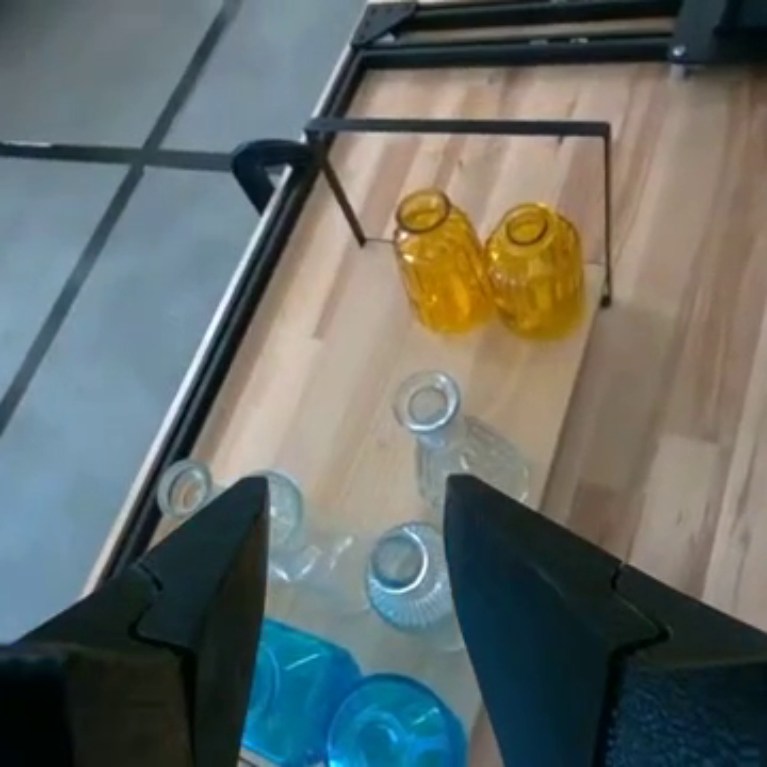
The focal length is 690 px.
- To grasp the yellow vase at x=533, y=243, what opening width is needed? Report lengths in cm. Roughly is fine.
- 6 cm
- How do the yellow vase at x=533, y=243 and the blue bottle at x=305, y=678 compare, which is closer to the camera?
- the blue bottle
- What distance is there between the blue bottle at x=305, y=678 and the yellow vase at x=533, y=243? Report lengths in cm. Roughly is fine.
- 28 cm
